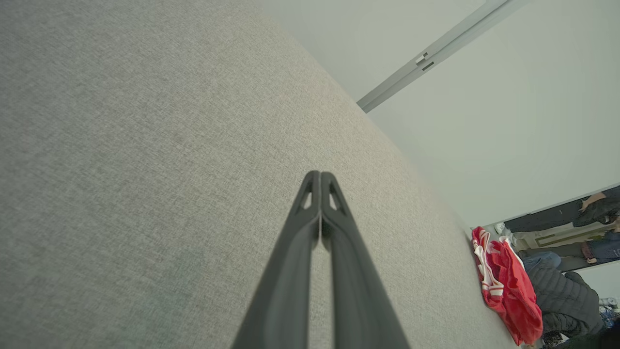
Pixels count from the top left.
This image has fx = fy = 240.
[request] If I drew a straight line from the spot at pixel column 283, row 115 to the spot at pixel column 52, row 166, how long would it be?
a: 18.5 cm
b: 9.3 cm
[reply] a: 18.5 cm
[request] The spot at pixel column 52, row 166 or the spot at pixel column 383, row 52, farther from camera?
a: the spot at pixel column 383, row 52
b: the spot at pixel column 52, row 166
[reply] a: the spot at pixel column 383, row 52
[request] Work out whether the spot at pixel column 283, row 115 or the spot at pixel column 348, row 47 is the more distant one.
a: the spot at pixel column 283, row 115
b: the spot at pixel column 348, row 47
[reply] b: the spot at pixel column 348, row 47
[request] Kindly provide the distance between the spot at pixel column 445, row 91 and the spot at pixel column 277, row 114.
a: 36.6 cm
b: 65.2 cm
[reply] b: 65.2 cm
